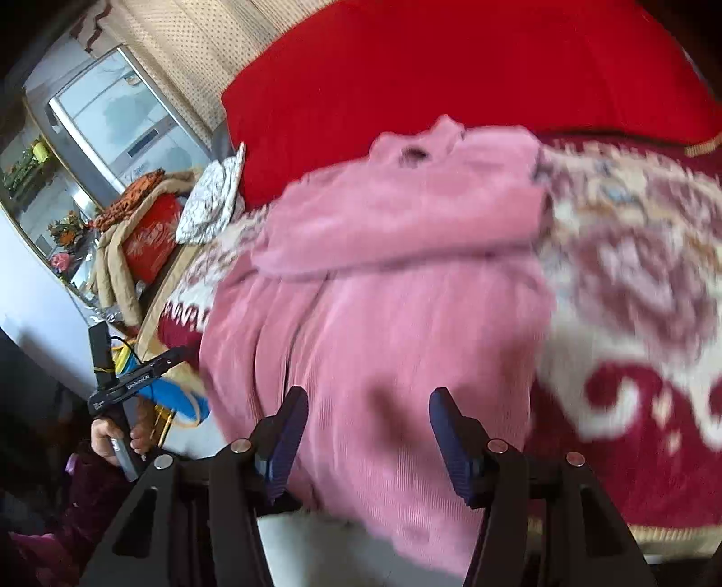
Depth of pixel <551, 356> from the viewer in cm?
13.4

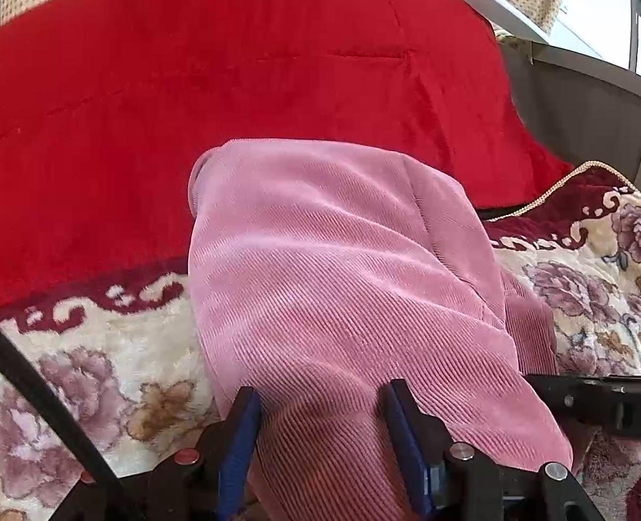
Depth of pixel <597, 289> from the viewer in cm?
31.9

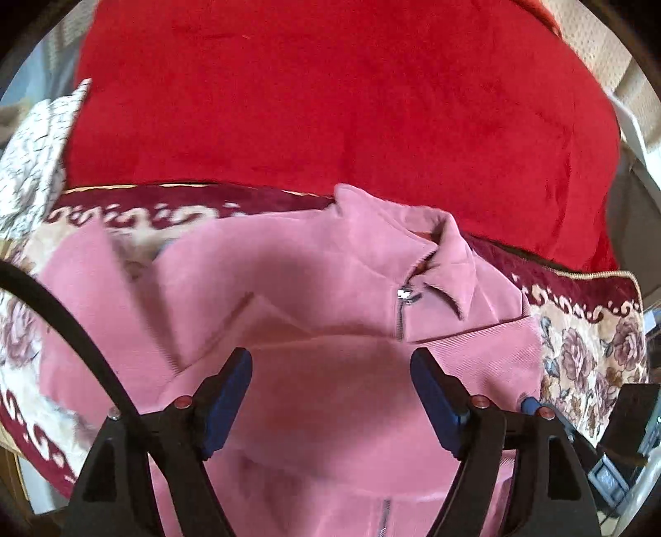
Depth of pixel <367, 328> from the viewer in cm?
19.1

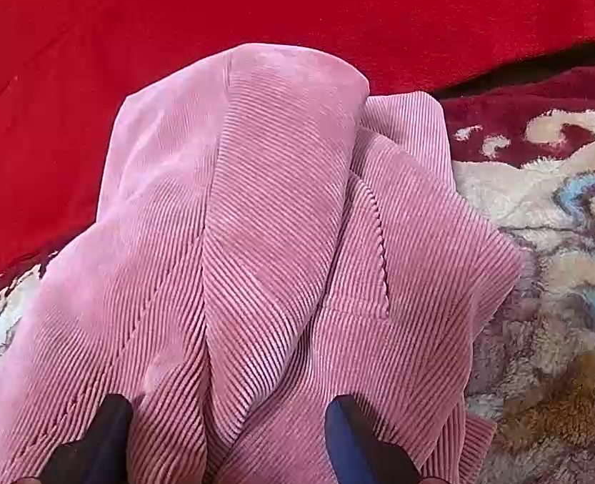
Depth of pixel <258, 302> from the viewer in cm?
12.4

